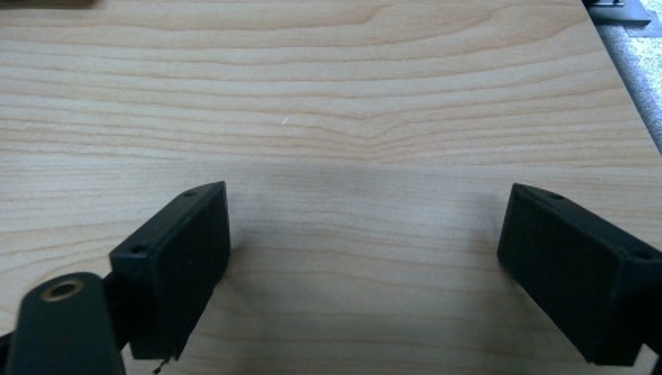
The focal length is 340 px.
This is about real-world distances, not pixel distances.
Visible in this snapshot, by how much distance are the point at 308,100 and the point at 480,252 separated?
8.2 cm

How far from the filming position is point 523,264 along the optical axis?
85 millimetres

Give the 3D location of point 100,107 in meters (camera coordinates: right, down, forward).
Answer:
(-0.089, -0.031, 0.130)

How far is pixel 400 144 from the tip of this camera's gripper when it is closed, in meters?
0.031

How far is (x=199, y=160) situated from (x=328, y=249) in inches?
2.23

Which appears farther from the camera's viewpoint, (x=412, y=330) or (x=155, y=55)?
(x=155, y=55)

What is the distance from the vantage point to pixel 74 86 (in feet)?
0.444

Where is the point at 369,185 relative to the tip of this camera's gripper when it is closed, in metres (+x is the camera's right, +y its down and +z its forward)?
(0.005, -0.007, 0.006)

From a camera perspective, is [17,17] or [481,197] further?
[17,17]

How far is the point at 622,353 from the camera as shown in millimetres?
66

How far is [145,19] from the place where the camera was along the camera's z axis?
5.99 inches

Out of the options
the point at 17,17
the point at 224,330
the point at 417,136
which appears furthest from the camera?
the point at 17,17

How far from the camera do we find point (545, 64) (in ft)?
0.466

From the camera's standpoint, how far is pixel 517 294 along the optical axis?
0.348 ft

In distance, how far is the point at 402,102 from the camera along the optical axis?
133mm

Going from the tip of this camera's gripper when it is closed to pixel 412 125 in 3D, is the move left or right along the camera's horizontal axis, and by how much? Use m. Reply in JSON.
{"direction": "right", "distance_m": 0.022}

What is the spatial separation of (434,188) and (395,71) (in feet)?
0.173

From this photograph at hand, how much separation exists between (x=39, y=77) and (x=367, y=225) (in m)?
0.145

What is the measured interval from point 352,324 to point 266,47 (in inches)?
4.48

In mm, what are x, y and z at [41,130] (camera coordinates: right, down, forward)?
(-109, -21, 127)

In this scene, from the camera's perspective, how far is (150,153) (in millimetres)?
122

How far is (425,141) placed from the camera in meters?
0.126

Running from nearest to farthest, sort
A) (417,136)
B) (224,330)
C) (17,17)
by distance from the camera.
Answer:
(224,330) < (417,136) < (17,17)

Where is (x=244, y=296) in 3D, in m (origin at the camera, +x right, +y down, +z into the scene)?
(-0.027, 0.034, 0.105)

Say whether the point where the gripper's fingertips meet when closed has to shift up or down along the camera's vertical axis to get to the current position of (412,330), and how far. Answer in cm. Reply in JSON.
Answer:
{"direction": "down", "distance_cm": 3.6}

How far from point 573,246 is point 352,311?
61 mm

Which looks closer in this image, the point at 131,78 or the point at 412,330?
the point at 412,330
